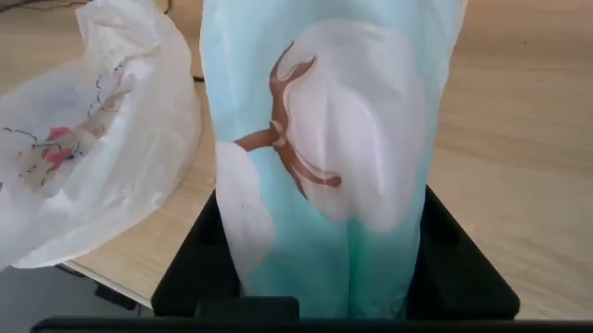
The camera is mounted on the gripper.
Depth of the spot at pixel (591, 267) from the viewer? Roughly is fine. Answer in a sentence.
The spot at pixel (591, 267) appears at a camera distance of 22cm.

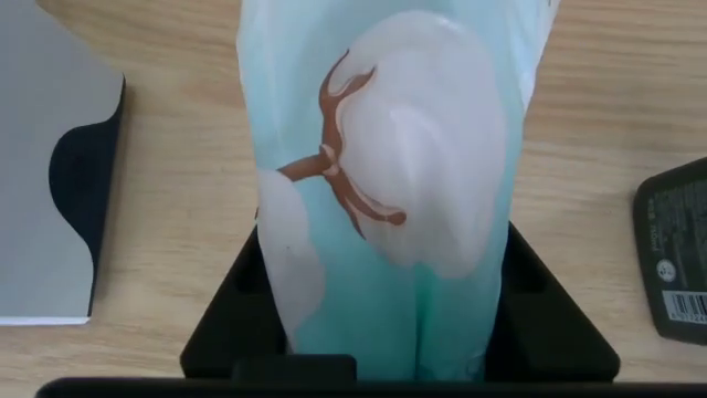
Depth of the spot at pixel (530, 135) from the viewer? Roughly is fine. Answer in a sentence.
The spot at pixel (530, 135) appears at a camera distance of 17cm.

